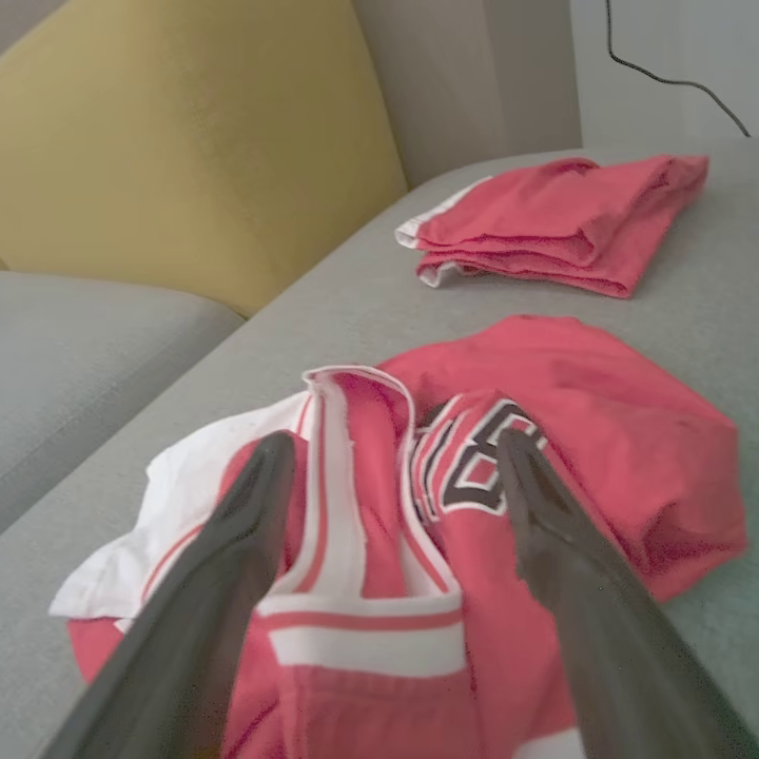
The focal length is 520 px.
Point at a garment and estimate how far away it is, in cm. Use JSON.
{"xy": [564, 222], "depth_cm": 32.4}
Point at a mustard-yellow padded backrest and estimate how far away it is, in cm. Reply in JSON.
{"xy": [166, 154], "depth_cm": 57.3}
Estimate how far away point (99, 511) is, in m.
0.311
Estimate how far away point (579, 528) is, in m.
0.078
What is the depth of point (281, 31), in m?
0.565
